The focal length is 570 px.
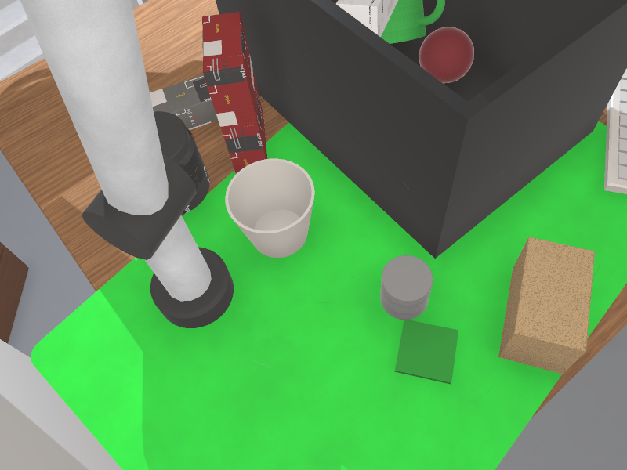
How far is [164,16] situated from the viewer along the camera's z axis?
2.755 feet

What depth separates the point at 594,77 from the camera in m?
0.539

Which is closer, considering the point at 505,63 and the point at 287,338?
the point at 287,338

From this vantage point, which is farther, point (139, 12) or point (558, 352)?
point (139, 12)

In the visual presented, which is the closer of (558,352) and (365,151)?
(558,352)

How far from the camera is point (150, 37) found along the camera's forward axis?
32.23 inches

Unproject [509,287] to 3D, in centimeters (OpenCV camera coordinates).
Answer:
(20.1, 5.3, 58.0)

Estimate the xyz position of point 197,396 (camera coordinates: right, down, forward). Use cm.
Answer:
(-11.2, 15.7, 54.9)

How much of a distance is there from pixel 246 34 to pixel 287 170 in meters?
0.183

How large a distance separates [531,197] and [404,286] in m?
0.206

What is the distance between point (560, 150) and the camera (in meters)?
0.635

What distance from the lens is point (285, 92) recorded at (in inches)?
26.20

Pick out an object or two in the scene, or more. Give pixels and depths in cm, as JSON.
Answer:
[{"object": "ball", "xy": [447, 54], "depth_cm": 67.1}, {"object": "box", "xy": [548, 305], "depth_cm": 49.7}, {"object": "tile", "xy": [427, 351], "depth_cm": 54.9}, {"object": "cup", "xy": [272, 205], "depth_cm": 63.9}]

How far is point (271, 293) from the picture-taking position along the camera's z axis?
59.8cm

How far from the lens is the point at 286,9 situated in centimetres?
54.1

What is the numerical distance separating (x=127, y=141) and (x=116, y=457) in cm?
33.3

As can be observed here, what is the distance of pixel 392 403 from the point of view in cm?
53.2

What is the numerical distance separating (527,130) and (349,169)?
0.202 meters
